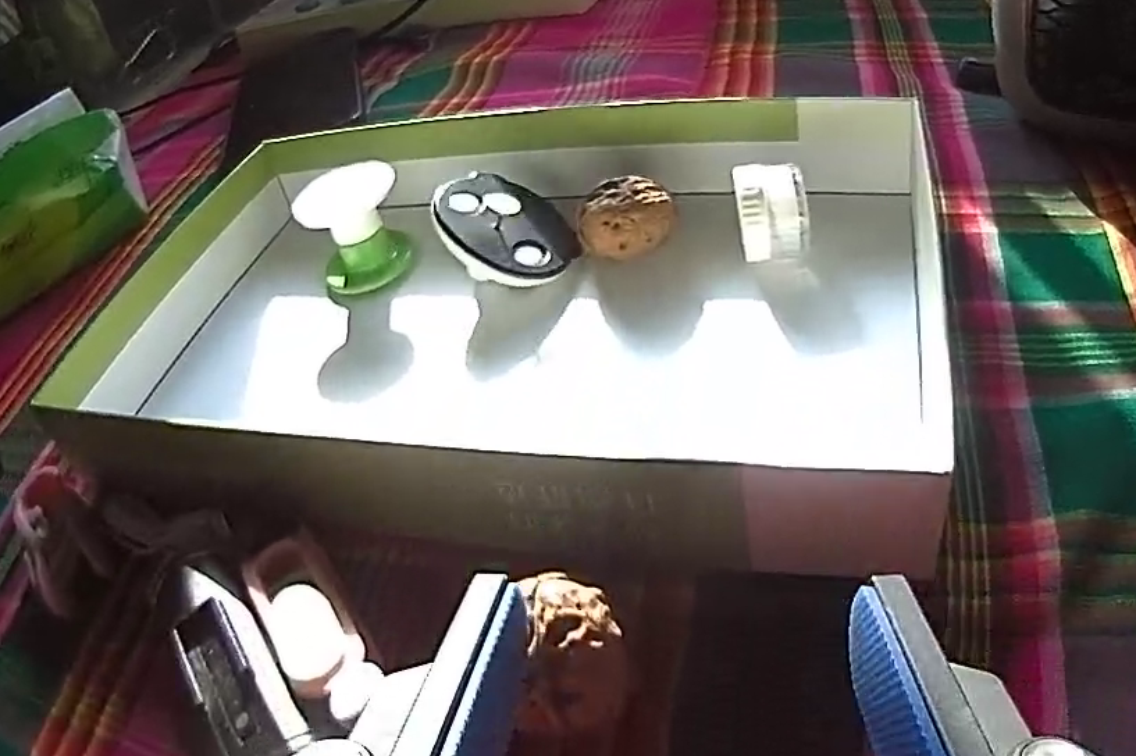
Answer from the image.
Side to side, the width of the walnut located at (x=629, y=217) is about 2.9 cm.
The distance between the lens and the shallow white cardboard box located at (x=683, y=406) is 21.5 cm.
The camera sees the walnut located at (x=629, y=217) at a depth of 24.2 cm.
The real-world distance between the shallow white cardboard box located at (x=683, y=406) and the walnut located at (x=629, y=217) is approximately 6.2 cm.
